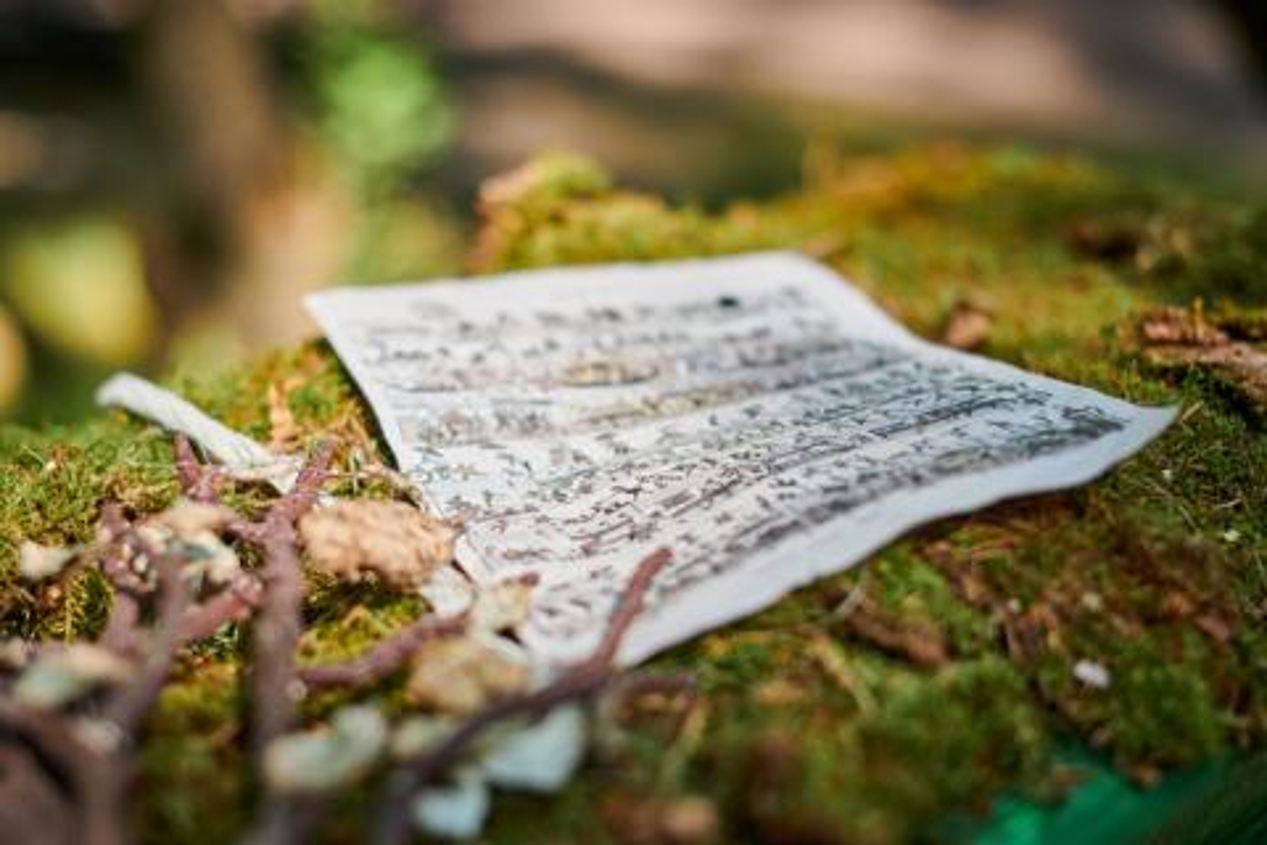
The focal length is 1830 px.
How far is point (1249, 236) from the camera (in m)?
0.62
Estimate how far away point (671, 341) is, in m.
0.53
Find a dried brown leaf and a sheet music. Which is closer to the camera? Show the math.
Dried brown leaf: pixel (463, 674), depth ≈ 35.4 cm
Sheet music: pixel (698, 429), depth ≈ 47.4 cm
Compare the depths: 35.4 < 47.4
Answer: dried brown leaf
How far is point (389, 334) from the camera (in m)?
0.52
